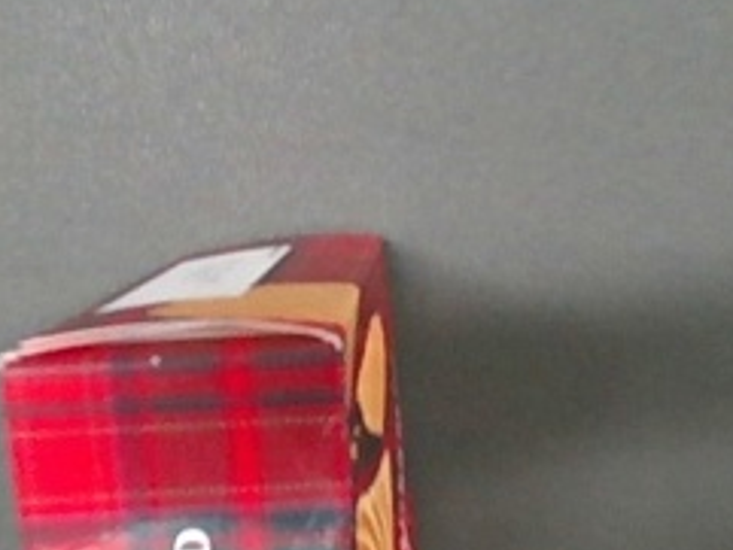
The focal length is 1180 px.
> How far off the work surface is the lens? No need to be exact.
23 cm.
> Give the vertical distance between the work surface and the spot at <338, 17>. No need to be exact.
0 cm.
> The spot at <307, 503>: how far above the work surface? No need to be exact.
11 cm.
